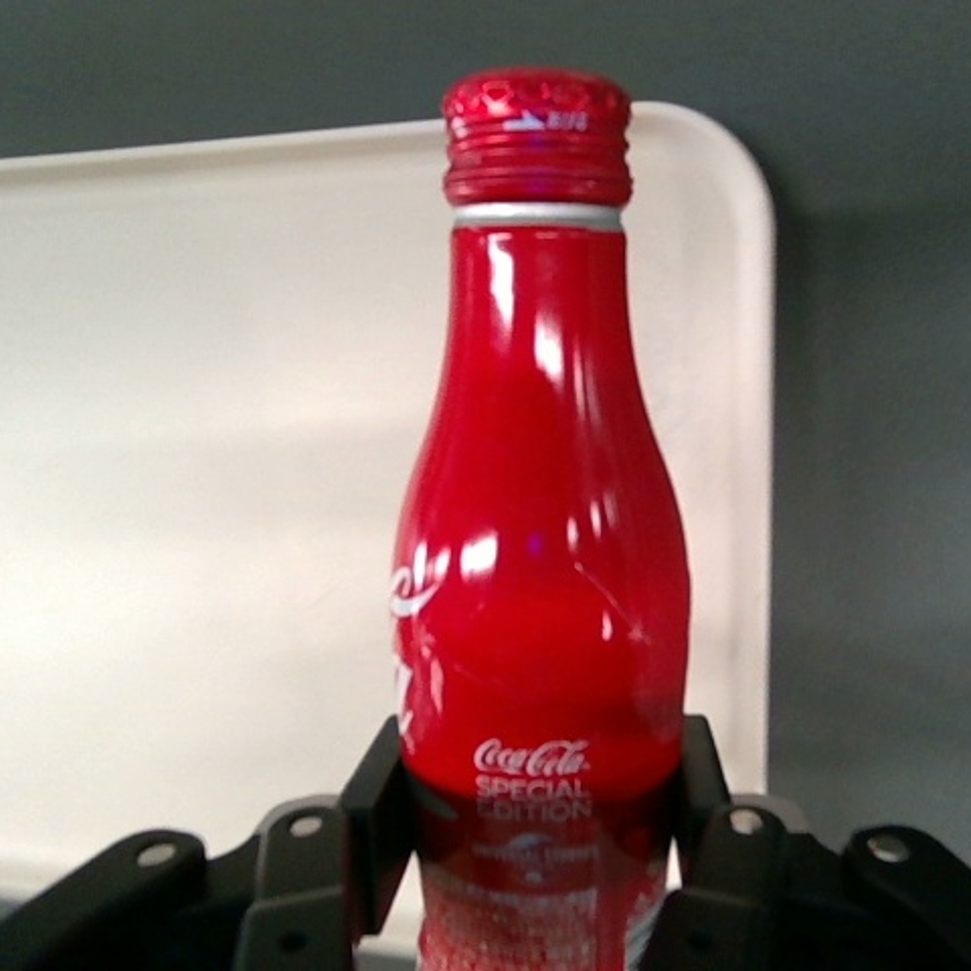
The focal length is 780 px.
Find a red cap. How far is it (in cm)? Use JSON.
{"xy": [539, 132], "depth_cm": 10.7}
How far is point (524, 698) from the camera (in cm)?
11.5
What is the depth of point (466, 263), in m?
0.11
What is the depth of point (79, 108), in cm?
24.7
